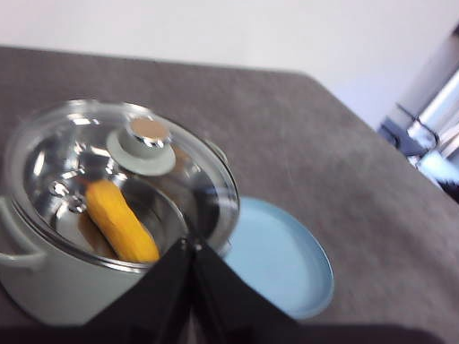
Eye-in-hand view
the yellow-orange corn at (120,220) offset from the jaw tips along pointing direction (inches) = 10.2
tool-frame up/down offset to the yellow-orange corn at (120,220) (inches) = 5.1 down
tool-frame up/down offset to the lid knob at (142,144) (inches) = 1.6 down
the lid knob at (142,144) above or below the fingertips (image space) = above
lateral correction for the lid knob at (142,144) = left
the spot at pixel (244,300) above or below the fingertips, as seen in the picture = below
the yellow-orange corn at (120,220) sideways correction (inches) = 2.8 left
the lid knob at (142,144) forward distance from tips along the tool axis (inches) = 9.3
